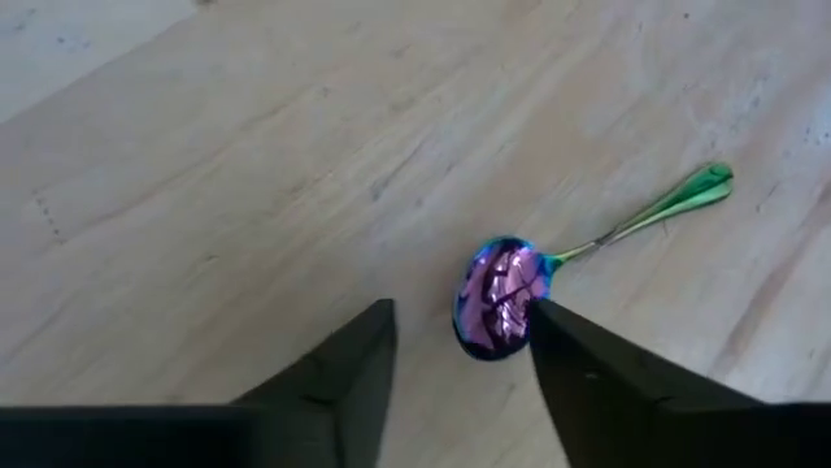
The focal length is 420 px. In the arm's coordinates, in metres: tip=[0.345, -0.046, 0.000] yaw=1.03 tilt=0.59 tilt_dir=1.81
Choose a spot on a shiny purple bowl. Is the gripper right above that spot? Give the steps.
Shiny purple bowl: pixel (495, 298)
Going straight down, the gripper lands at: (457, 311)
Error right in the picture ≈ 0.003 m
Error up in the picture ≈ 0.004 m
Picture right, in the arm's axes = (cos(yaw), sin(yaw)) = (cos(1.03), sin(1.03)) = (0.515, 0.857)
Picture up, in the arm's axes = (-sin(yaw), cos(yaw)) = (-0.857, 0.515)
Move = error right × picture right + error up × picture up = 0.003 × (0.515, 0.857) + 0.004 × (-0.857, 0.515) = (-0.002, 0.005) m
New position = tip + move = (0.345, -0.046) + (-0.002, 0.005) = (0.343, -0.041) m
Distance to move = √((-0.002)² + 0.005²) = 0.005 m
Lined up (within 0.02 m)? 0.005 < 0.02, so yes
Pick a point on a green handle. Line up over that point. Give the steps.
Green handle: pixel (662, 212)
Going straight down, the gripper lands at: (457, 311)
Error right in the picture ≈ 0.082 m
Error up in the picture ≈ 0.029 m
Picture right, in the arm's axes = (cos(yaw), sin(yaw)) = (cos(1.03), sin(1.03)) = (0.515, 0.857)
Picture up, in the arm's axes = (-sin(yaw), cos(yaw)) = (-0.857, 0.515)
Move = error right × picture right + error up × picture up = 0.082 × (0.515, 0.857) + 0.029 × (-0.857, 0.515) = (0.017, 0.085) m
New position = tip + move = (0.345, -0.046) + (0.017, 0.085) = (0.362, 0.039) m
Distance to move = √(0.017² + 0.085²) = 0.087 m
Lined up before moving (within 0.02 m)? 0.087 ≥ 0.02, so no
